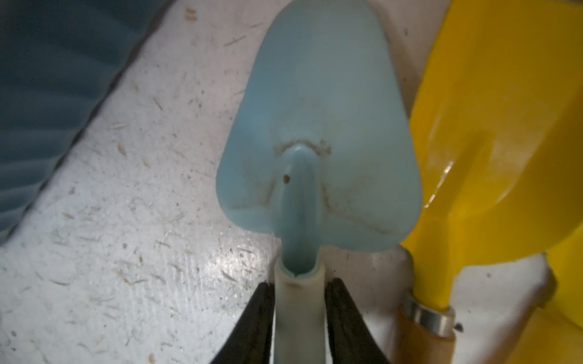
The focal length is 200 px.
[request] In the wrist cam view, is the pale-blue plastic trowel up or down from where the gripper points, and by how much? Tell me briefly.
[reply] 2.6 inches up.
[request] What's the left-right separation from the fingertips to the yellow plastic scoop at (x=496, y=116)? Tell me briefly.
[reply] It's 2.7 inches to the right.
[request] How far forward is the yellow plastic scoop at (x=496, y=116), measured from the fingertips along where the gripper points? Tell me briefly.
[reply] Something like 0.4 inches.
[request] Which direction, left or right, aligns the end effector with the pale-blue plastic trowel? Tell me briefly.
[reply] From what I can see, right.
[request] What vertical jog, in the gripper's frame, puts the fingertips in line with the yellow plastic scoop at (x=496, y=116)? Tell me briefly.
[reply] The gripper should go 2.9 inches up.
